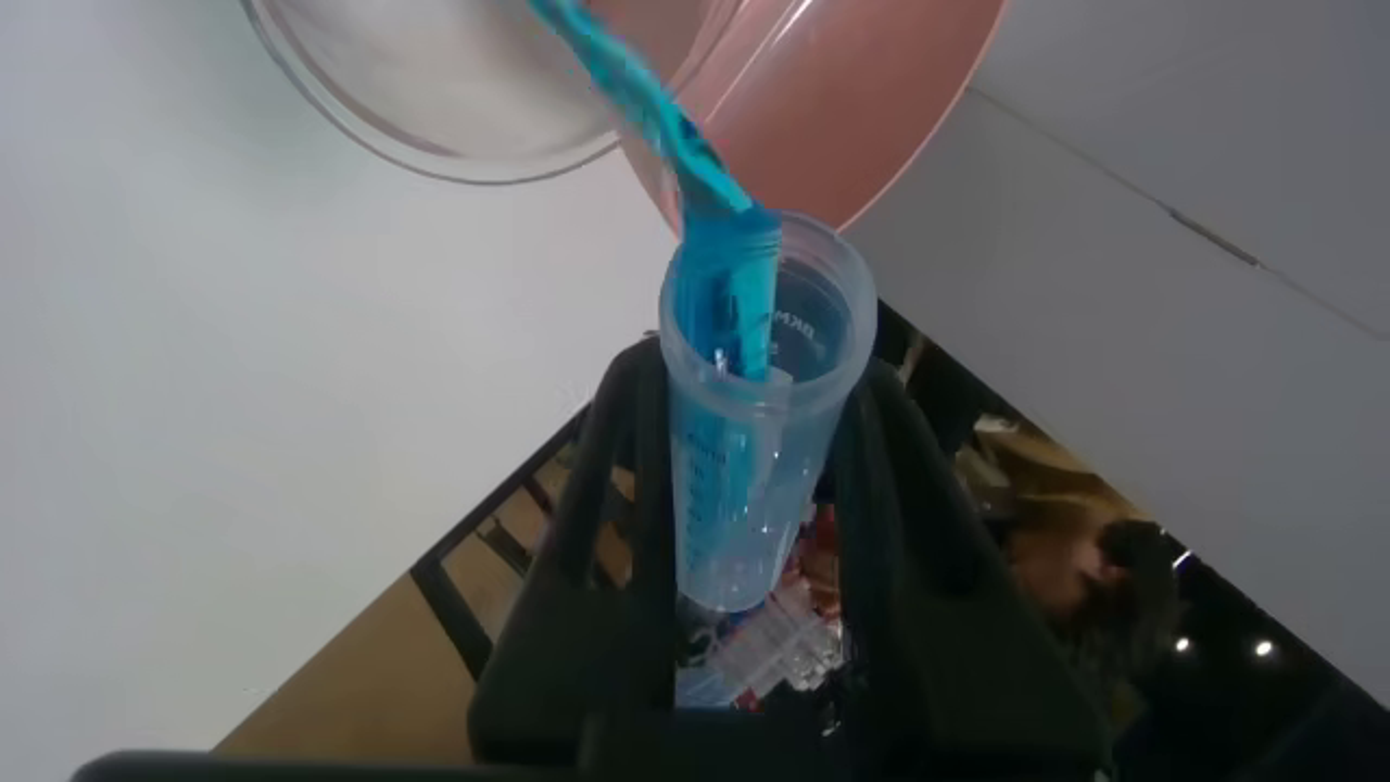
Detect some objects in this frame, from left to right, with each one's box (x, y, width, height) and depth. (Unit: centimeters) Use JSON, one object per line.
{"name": "clear glass bowl", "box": [243, 0, 498, 185], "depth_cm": 21.7}
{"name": "pink bowl", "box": [591, 0, 412, 228], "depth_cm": 27.7}

